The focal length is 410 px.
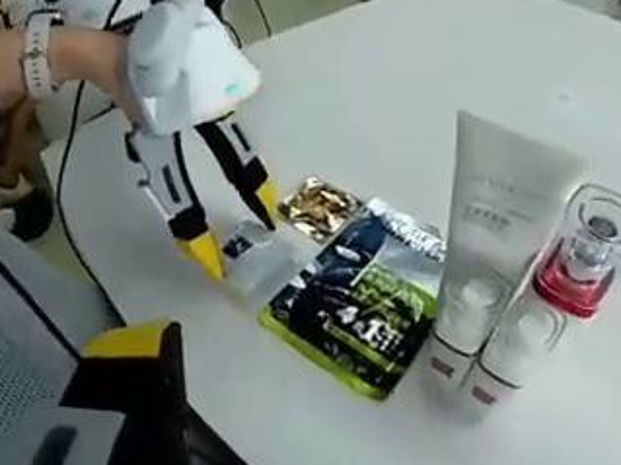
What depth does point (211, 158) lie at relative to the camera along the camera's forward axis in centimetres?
45.4

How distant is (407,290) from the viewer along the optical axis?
0.315m

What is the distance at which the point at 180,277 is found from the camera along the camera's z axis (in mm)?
350

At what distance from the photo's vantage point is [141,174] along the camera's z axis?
445mm

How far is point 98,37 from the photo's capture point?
0.755ft

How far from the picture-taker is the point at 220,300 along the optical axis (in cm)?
33.2

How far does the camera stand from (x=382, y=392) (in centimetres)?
26.5

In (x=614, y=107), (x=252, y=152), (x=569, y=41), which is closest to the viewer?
(x=252, y=152)

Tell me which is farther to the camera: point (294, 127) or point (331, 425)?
point (294, 127)

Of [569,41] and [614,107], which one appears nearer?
[614,107]

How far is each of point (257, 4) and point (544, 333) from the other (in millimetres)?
3047

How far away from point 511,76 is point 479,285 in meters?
0.492

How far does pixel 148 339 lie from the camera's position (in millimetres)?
101

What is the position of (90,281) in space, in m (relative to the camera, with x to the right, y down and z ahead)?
(-0.210, 0.056, 0.349)

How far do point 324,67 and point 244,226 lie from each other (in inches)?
12.60

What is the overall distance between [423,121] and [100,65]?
0.370 m

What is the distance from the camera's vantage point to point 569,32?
658 millimetres

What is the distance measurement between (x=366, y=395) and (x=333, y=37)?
59.1 cm

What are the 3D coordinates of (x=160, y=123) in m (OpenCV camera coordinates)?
(-0.092, -0.059, 0.228)

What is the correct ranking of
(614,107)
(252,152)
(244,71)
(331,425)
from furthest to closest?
(614,107) > (252,152) > (331,425) > (244,71)

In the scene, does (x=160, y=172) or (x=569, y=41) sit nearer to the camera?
(x=160, y=172)

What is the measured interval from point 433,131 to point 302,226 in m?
0.202

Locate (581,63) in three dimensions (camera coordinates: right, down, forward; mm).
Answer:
(472, -289, 561)
